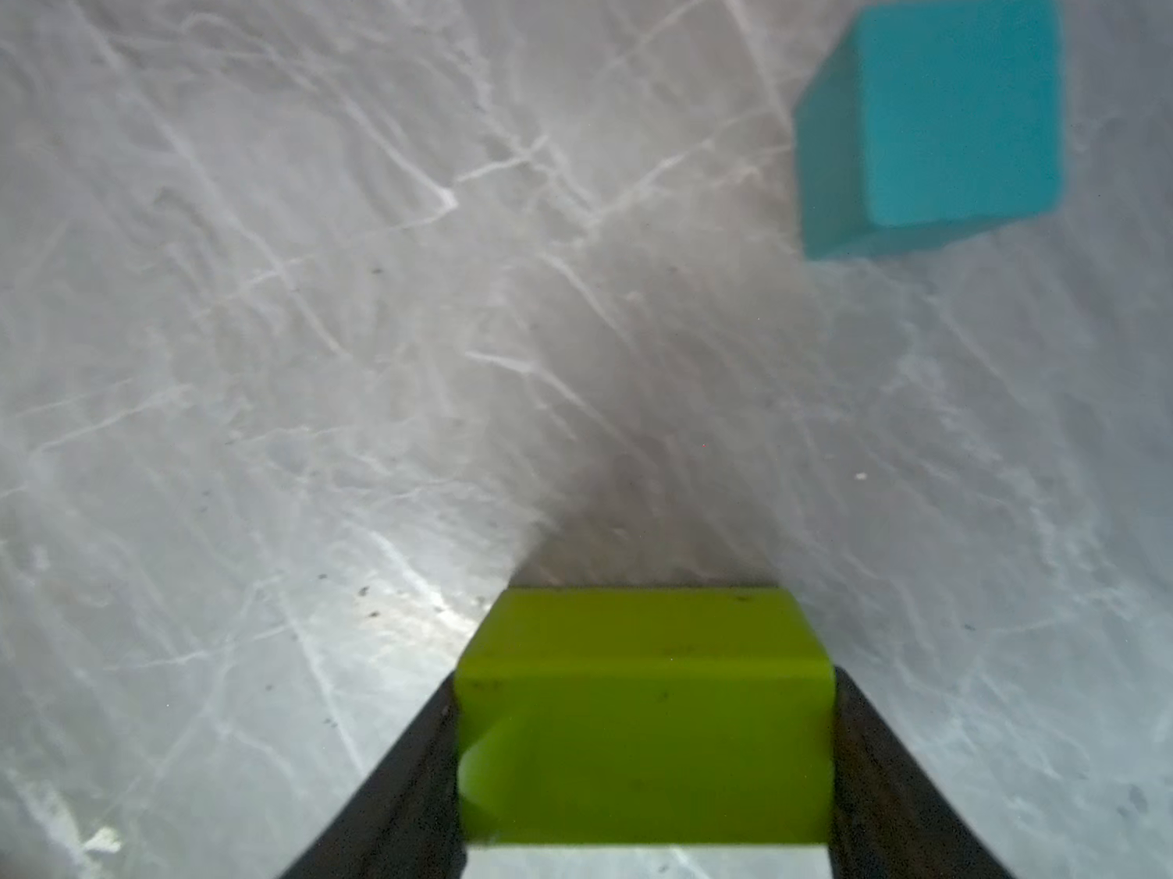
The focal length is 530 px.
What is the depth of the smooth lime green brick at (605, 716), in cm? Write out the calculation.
Physical size ≈ 5.8 cm
Endpoints: (459, 717), (832, 715)
Apparent size = √((832 - 459)² + (717 - 715)²) = 373 px
Distance = focal length × physical size / apparent size = 530 × 5.8 / 373 = 8.2 cm
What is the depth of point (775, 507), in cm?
11.2
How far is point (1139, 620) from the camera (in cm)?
11.6
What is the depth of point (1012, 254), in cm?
10.8
